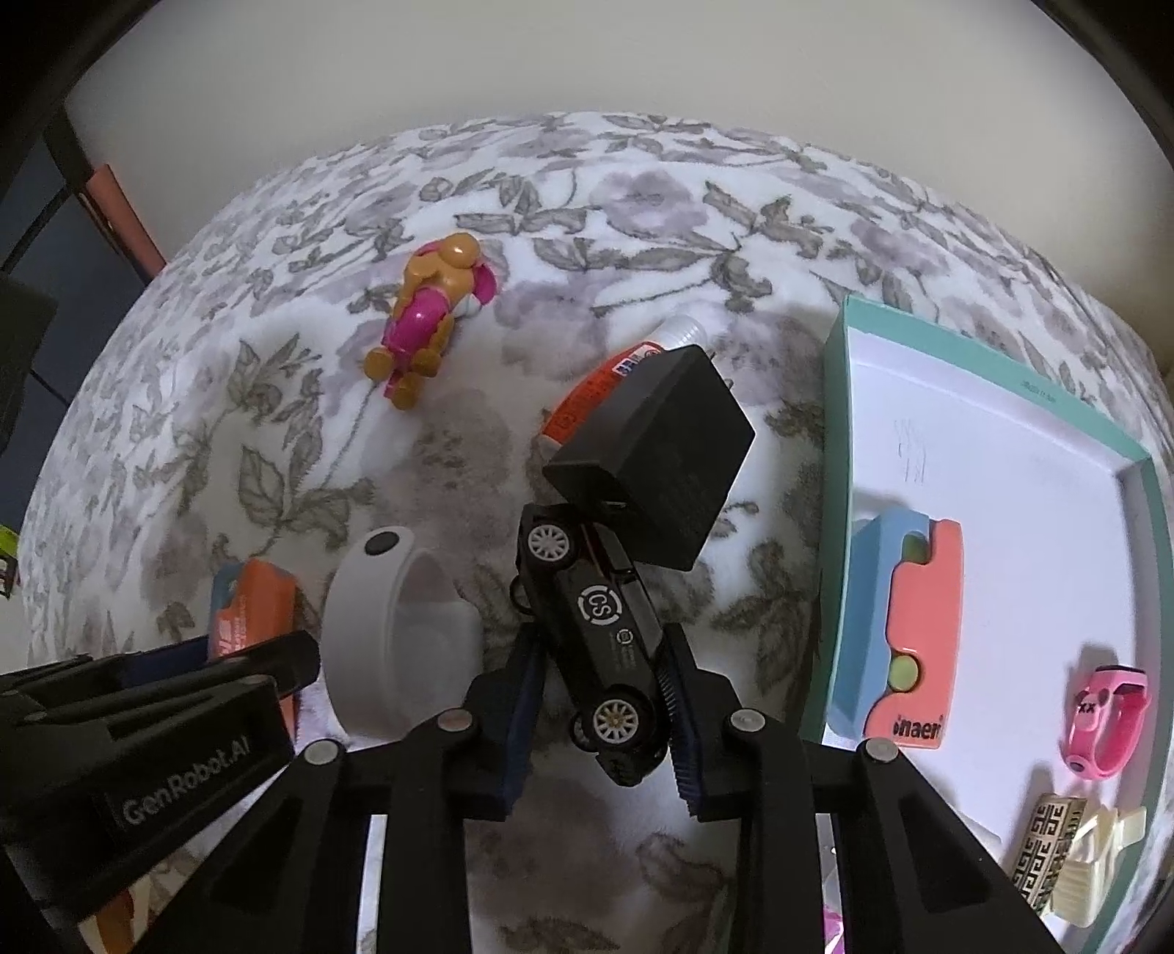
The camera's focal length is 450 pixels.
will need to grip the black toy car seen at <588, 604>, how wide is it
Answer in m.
About 0.027m, judging by the image.
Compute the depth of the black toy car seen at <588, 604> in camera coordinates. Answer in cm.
It's about 10.5cm away.
